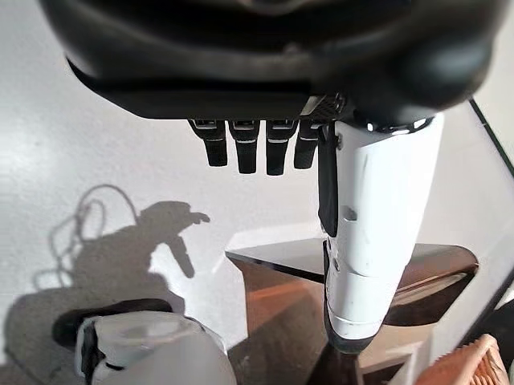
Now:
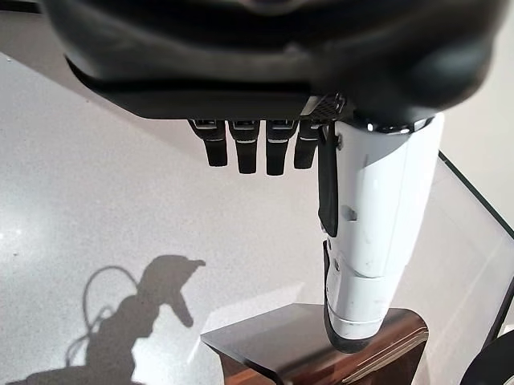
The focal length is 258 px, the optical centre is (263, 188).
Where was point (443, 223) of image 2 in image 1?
[470, 186]
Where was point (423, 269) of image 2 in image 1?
[443, 227]
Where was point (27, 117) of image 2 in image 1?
out of view
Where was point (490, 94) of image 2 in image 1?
out of view
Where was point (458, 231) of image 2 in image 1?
[483, 197]
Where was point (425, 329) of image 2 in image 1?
[475, 266]
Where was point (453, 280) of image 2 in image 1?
[469, 242]
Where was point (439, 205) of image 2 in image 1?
[470, 168]
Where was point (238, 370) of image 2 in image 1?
[259, 288]
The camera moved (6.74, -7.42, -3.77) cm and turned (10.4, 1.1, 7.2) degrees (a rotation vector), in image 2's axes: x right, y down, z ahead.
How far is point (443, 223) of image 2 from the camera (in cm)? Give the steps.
In image 1: (470, 186)
Lens distortion: small
With the camera's turn undone = (470, 186) rotated by (-10.4, -1.1, -7.2) degrees = (464, 207)
Parallax in x = 464 - 443 = 21 px
Pixels from centre = 464 - 263 = 201 px
Depth = (focal length * move right - pixels from centre * move ahead) / parallax = (258 * 6.74 - 201 * (-3.77)) / 21 = (1738.92 - (-757.77)) / 21 = 2496.69 / 21 = 118.9 cm
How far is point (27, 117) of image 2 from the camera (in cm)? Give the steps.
In image 1: out of view, so can't triangulate
Depth: about 67.5 cm
